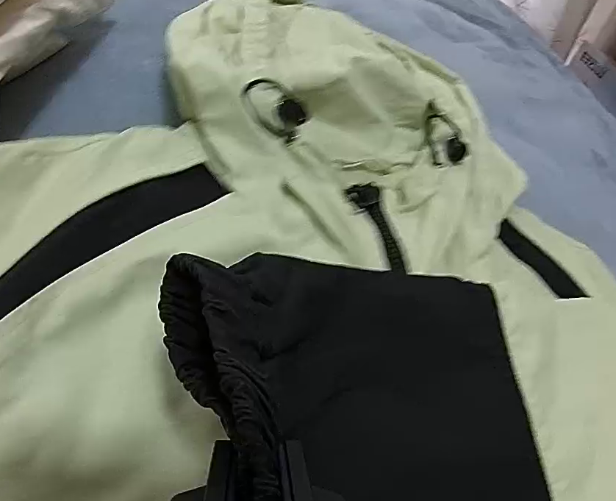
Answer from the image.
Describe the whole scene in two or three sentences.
A pale yellow-green hooded jacket with black stripes lies spread out on a blue-grey surface. A piece of black fabric with a gathered, elasticated edge lies over its front, and dark gripper fingers reach in at the bottom of the view. Some pale fabric is partly visible in the top left corner.
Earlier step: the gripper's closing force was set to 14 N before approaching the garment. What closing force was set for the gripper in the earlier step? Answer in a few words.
14 N
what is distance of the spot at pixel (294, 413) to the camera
The spot at pixel (294, 413) appears at a camera distance of 15.7 cm.
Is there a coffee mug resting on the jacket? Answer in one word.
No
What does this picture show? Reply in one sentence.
It shows a light yellow-green and black hooded jacket laid out flat, with a gripper at the gathered edge of a piece of black fabric on top of it.
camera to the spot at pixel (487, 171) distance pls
From the viewpoint of this photo, the spot at pixel (487, 171) is 28.8 cm away.
